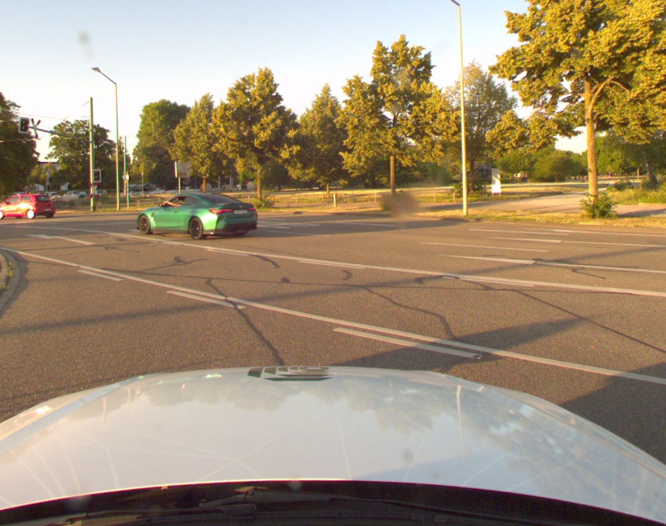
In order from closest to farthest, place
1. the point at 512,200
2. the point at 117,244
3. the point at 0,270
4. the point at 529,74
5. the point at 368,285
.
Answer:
the point at 368,285 < the point at 0,270 < the point at 117,244 < the point at 529,74 < the point at 512,200

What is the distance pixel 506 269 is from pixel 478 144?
74.8 ft

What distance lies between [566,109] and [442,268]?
15239 mm

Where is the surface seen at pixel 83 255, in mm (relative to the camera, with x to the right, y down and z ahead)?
(-5743, -142, 10970)

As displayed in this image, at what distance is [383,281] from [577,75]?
570 inches

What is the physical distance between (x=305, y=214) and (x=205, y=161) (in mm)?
20275

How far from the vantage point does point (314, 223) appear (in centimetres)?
2072

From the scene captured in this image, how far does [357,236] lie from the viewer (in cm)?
1503

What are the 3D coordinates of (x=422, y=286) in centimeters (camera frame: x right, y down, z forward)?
(129, 31, 773)

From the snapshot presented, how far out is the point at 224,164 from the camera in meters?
43.8

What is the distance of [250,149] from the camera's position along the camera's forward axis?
32611mm

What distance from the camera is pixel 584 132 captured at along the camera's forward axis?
2072 cm

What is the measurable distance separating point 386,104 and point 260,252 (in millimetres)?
15700

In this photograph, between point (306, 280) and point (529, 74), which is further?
point (529, 74)

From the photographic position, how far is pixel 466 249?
1191 cm

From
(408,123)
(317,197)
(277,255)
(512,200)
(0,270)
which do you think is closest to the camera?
(0,270)

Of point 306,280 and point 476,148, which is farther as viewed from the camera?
point 476,148

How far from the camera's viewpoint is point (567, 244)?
43.2 ft

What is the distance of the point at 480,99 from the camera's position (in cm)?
3085

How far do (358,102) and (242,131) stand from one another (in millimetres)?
9690

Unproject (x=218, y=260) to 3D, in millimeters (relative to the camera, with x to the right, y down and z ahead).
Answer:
(-2399, -48, 10203)

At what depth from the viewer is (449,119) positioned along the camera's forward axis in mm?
24263
